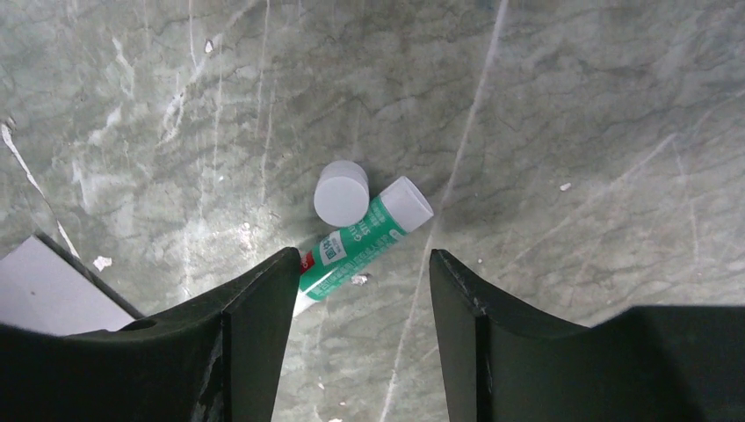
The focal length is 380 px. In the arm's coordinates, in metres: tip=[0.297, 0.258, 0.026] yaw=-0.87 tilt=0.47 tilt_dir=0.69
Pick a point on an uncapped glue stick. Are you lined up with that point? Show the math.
Uncapped glue stick: at (360, 243)
Going straight down, the gripper lands at: (364, 257)
Gap right in the picture ≈ -0.001 m
Gap up in the picture ≈ 0.006 m
Picture right, in the arm's axes = (cos(yaw), sin(yaw)) = (cos(-0.87), sin(-0.87)) = (0.645, -0.764)
Picture up, in the arm's axes = (-sin(yaw), cos(yaw)) = (0.764, 0.645)
Move = gap right * picture right + gap up * picture up = -0.001 * (0.645, -0.764) + 0.006 * (0.764, 0.645) = (0.004, 0.005) m
Target = tip + move = (0.297, 0.258) + (0.004, 0.005) = (0.301, 0.263) m
Length of the move = sqrt(0.004^2 + 0.005^2) = 0.006 m
Lined up (within 0.02 m)? 0.006 < 0.02, so yes
